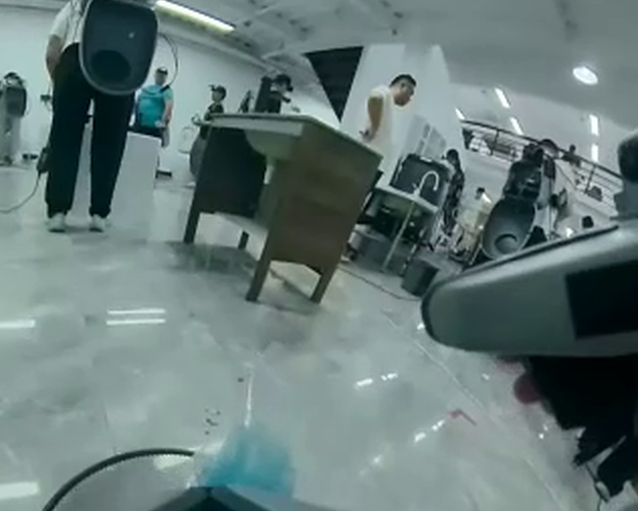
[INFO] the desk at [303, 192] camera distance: 121.3cm
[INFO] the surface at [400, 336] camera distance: 165.9cm
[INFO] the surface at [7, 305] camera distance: 55.7cm
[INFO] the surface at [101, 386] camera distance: 49.0cm
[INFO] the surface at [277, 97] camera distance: 137.6cm
